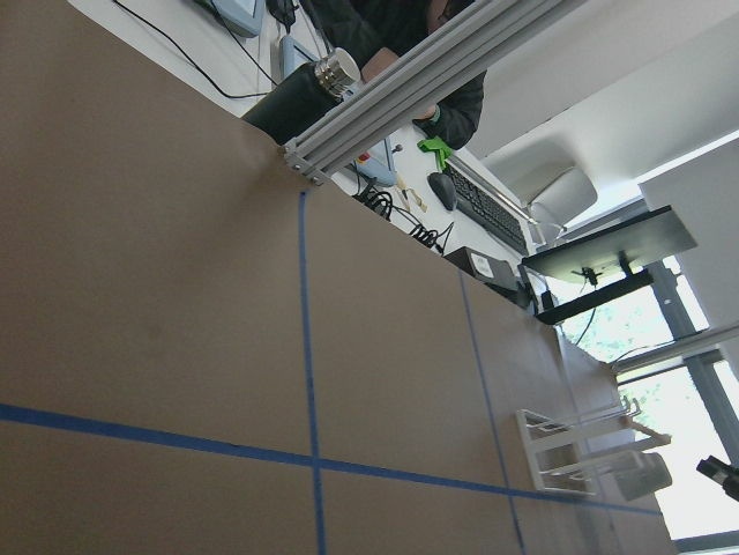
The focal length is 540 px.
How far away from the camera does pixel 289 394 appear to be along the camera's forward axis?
19.27 inches

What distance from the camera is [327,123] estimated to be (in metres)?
0.615

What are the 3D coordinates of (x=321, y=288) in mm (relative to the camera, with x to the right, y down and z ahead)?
(-53, 8, 583)

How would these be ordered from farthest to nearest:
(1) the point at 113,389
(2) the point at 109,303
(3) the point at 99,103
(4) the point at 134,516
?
(3) the point at 99,103
(2) the point at 109,303
(1) the point at 113,389
(4) the point at 134,516

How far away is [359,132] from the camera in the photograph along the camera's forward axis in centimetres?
61.8

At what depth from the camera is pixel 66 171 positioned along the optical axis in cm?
44.4

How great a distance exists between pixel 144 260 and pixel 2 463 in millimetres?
186

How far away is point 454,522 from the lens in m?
0.552

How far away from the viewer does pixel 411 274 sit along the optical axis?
70.9 cm

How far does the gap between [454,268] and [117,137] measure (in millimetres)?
476

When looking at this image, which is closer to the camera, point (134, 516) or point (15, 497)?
point (15, 497)

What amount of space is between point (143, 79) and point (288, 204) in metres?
0.192

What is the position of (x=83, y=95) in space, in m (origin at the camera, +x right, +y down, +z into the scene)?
(-0.262, -0.169, 0.490)

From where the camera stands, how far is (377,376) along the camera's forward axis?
57.7 cm

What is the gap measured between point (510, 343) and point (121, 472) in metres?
0.575

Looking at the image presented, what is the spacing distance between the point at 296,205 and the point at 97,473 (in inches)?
13.86

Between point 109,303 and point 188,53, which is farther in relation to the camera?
point 188,53

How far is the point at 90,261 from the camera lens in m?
0.423

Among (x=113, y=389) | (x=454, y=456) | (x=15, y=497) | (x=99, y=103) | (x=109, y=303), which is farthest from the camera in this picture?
(x=454, y=456)

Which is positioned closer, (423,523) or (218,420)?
(218,420)

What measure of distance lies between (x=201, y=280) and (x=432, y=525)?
0.326m

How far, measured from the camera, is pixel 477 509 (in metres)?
0.585

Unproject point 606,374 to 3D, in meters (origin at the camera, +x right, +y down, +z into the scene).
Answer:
(0.432, 0.170, 0.981)
